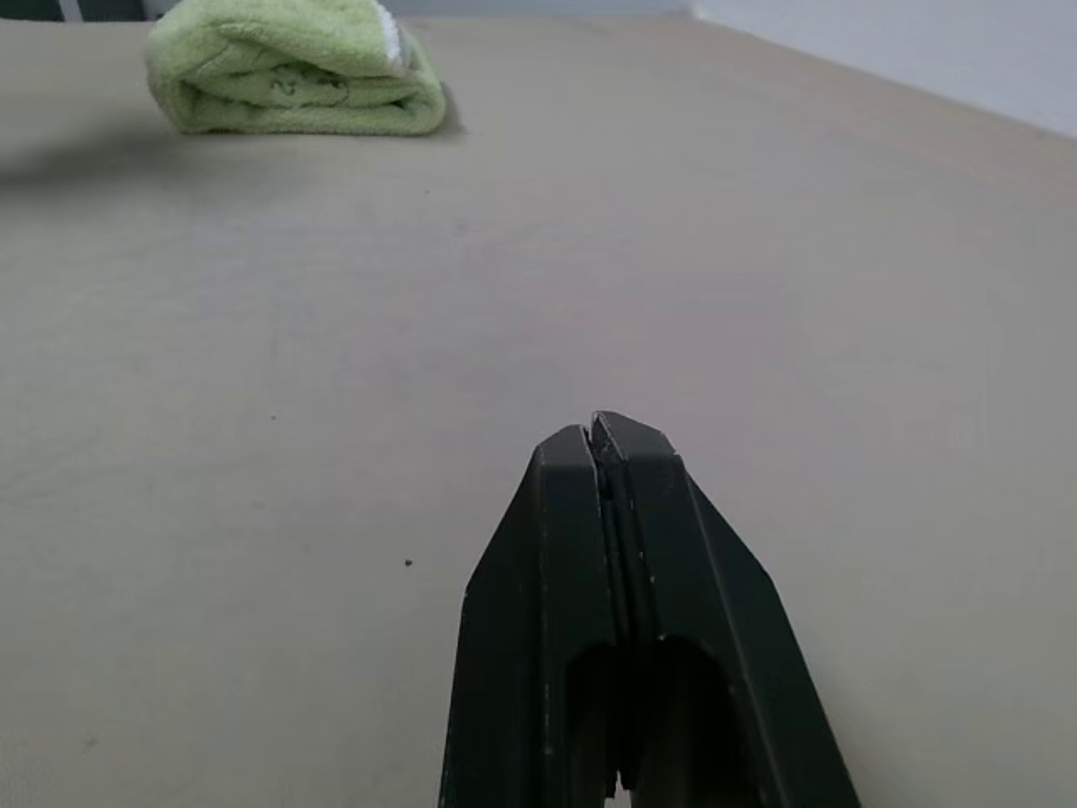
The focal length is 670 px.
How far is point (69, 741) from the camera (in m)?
0.116
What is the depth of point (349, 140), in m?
0.370
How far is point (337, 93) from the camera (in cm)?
36.5
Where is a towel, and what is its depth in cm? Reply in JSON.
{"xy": [233, 66], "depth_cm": 33.6}
